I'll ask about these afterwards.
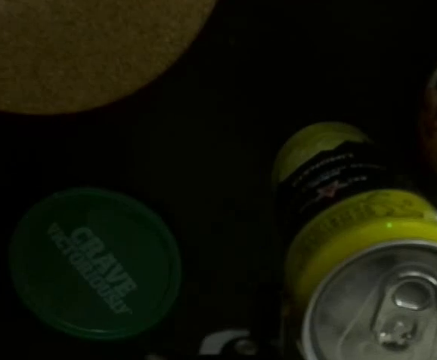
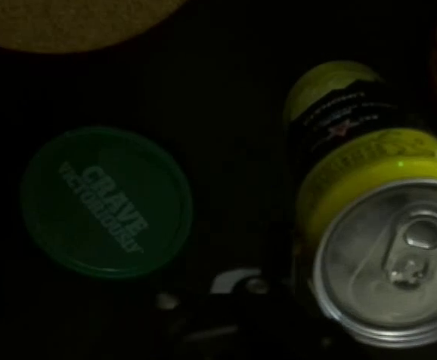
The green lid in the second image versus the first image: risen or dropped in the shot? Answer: risen
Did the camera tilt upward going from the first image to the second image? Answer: no
